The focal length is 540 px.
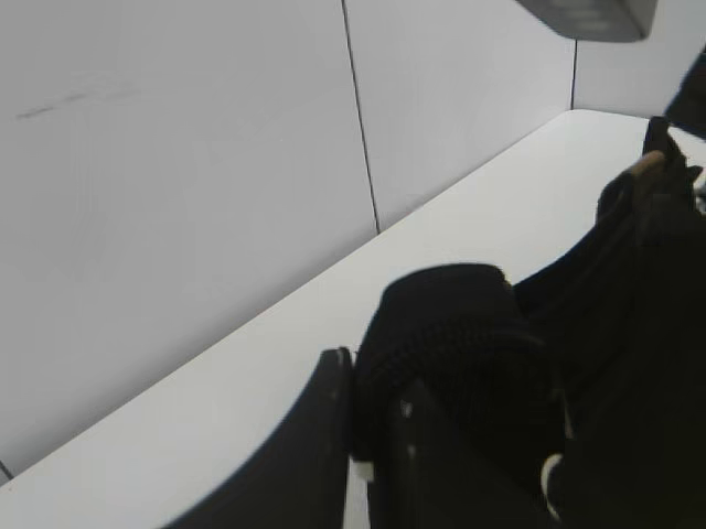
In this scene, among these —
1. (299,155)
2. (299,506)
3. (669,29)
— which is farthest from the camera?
(669,29)

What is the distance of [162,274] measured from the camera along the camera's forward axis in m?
0.45

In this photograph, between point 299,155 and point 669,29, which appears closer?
point 299,155

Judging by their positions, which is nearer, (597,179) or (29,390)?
(29,390)

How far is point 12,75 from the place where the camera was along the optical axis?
335mm

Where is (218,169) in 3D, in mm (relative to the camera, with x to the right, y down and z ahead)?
(-111, -64, 451)

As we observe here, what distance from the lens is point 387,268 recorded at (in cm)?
53.6

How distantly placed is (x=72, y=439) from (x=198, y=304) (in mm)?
141

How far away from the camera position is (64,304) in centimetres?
40.1

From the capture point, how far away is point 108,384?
445 mm

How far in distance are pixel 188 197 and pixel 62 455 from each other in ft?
0.70

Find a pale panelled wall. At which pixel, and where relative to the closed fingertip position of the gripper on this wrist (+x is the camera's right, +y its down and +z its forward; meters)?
[222,132], offset (-0.109, -0.124, 0.322)

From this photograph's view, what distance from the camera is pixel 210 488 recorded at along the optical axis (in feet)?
1.18

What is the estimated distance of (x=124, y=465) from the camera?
386 millimetres

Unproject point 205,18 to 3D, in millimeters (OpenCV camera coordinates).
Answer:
(-108, -168, 401)

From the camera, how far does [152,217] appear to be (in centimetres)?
42.6

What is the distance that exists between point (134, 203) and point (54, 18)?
0.13 metres
